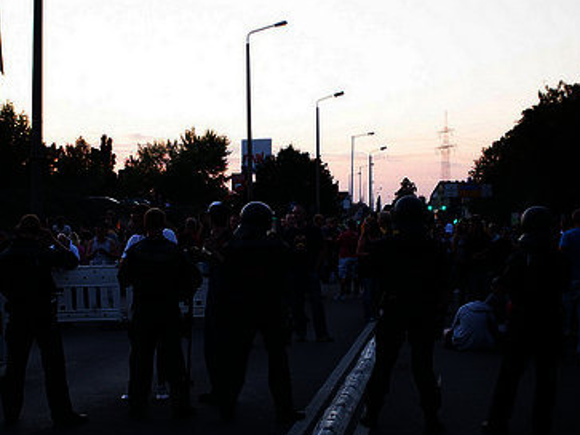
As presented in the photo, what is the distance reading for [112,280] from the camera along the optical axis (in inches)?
556

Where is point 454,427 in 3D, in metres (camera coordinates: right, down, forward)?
(1.28, 1.63, 7.70)

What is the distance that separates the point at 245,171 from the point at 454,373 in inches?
1087

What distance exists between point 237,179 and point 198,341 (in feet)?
85.7

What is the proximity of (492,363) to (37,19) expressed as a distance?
394 inches

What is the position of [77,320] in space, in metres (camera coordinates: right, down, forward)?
(-3.11, 1.51, 14.40)

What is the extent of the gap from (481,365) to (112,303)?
5600mm

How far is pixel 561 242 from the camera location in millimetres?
12304

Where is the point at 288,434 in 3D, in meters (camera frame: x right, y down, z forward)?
(-0.01, 1.63, 7.42)

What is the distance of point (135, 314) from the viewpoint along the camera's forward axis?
27.3 ft

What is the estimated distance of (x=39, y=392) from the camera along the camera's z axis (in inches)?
385

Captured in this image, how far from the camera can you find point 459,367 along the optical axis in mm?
11345

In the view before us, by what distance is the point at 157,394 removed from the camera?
9465mm

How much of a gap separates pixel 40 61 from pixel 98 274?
4749mm

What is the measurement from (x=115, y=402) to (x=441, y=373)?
3.69 m

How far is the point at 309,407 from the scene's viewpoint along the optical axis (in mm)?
8640

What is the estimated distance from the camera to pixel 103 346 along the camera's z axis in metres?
13.8

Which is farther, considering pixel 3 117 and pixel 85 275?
pixel 3 117

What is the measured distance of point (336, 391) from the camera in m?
9.48
